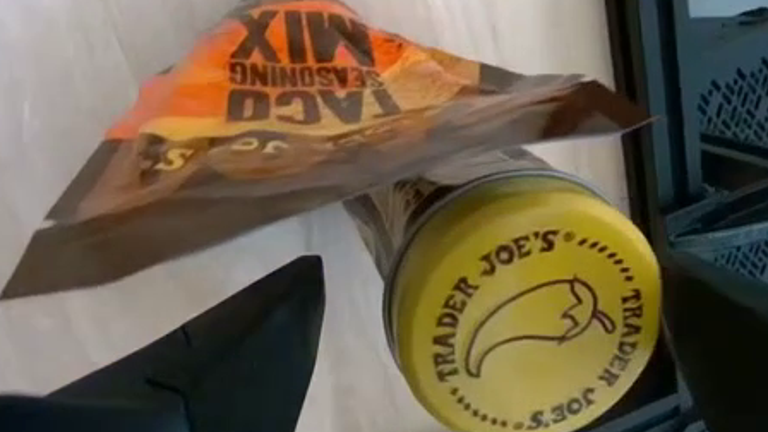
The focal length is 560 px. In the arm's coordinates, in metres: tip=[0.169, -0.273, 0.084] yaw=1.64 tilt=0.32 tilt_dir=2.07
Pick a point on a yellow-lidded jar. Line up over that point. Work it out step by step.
Yellow-lidded jar: pixel (525, 304)
Spot straight below the gripper: (484, 273)
Error right in the image ≈ -0.001 m
Error up in the image ≈ 0.002 m
Image right, in the arm's axes = (cos(yaw), sin(yaw)) = (cos(1.64), sin(1.64)) = (-0.069, 0.998)
Image up, in the arm's axes = (-sin(yaw), cos(yaw)) = (-0.998, -0.069)
Move = error right * image right + error up * image up = -0.001 * (-0.069, 0.998) + 0.002 * (-0.998, -0.069) = (-0.002, -0.001) m
Target = tip + move = (0.169, -0.273) + (-0.002, -0.001) = (0.167, -0.274) m
Distance to move = sqrt((-0.002)^2 + (-0.001)^2) = 0.002 m
Lined up already (within 0.02 m)? 0.002 < 0.02, so yes
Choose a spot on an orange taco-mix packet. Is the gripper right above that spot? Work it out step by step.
Orange taco-mix packet: pixel (307, 108)
Spot straight below the gripper: (484, 273)
Error right in the image ≈ -0.032 m
Error up in the image ≈ 0.032 m
Image right, in the arm's axes = (cos(yaw), sin(yaw)) = (cos(1.64), sin(1.64)) = (-0.069, 0.998)
Image up, in the arm's axes = (-sin(yaw), cos(yaw)) = (-0.998, -0.069)
Move = error right * image right + error up * image up = -0.032 * (-0.069, 0.998) + 0.032 * (-0.998, -0.069) = (-0.030, -0.034) m
Target = tip + move = (0.169, -0.273) + (-0.030, -0.034) = (0.139, -0.307) m
Distance to move = sqrt((-0.030)^2 + (-0.034)^2) = 0.045 m
Lined up (within 0.02 m)? 0.045 >= 0.02, so no
